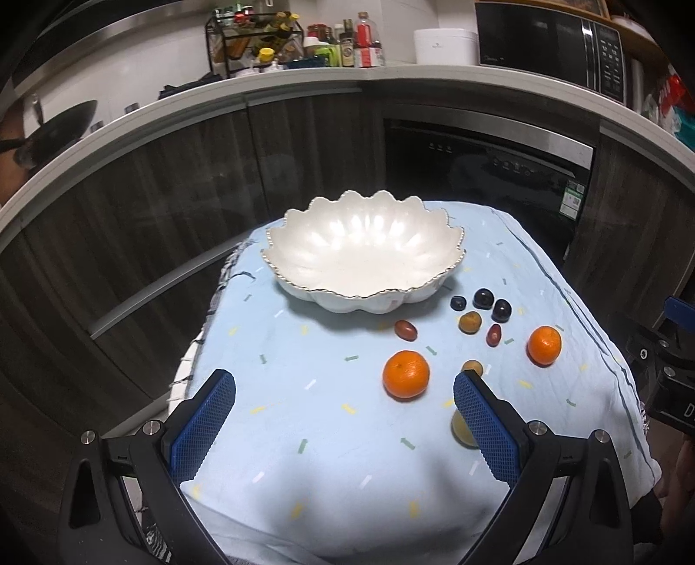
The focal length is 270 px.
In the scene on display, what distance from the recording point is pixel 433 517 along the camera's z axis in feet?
0.506

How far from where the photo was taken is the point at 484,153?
503 millimetres

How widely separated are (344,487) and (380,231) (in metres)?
0.395

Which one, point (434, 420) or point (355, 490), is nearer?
point (355, 490)

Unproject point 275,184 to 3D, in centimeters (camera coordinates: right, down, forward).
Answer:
(-17.3, -28.5, 62.2)

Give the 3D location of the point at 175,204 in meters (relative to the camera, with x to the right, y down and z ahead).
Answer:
(-0.369, -0.203, 0.477)

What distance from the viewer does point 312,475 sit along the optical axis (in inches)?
7.69

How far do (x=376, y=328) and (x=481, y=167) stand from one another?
1.663 ft

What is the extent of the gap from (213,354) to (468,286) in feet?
1.181

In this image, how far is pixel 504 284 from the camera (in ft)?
1.141

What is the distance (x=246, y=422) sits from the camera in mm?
236

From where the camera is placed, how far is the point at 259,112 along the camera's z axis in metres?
0.486

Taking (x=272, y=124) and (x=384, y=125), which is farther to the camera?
(x=384, y=125)

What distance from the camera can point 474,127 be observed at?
477 mm

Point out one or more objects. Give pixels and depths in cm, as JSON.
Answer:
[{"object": "blue cloth", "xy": [304, 391], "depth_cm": 26.3}]

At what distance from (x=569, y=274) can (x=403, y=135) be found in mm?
579

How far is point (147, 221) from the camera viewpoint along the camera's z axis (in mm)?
447

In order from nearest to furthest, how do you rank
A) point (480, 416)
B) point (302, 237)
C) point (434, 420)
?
point (480, 416) < point (434, 420) < point (302, 237)
